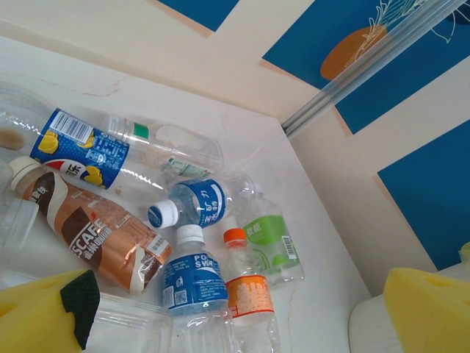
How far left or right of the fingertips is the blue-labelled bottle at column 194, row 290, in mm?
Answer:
41 millimetres left
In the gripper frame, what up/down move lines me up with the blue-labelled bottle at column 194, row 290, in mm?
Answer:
145 millimetres down
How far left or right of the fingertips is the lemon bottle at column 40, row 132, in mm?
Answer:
183 millimetres left
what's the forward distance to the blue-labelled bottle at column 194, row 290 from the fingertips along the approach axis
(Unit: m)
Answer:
0.131 metres
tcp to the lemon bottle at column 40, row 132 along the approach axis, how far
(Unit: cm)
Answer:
18.4 centimetres
